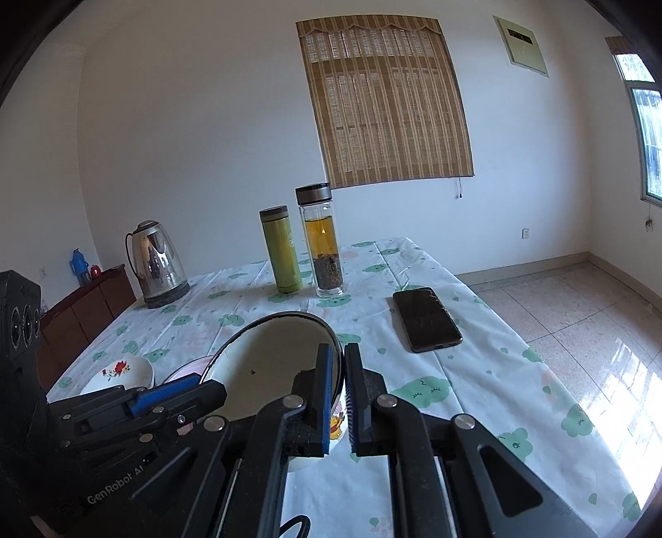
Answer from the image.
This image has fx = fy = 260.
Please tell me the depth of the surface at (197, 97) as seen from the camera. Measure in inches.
The surface at (197, 97) sits about 53.5 in away.
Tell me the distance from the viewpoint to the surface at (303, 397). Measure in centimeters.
8.4 cm from the camera.
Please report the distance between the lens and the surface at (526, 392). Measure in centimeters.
That's 20.1 cm.
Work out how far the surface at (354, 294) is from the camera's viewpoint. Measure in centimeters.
About 49.1 cm from the camera.
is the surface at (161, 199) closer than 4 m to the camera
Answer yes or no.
Yes.
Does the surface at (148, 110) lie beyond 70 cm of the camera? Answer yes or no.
Yes.
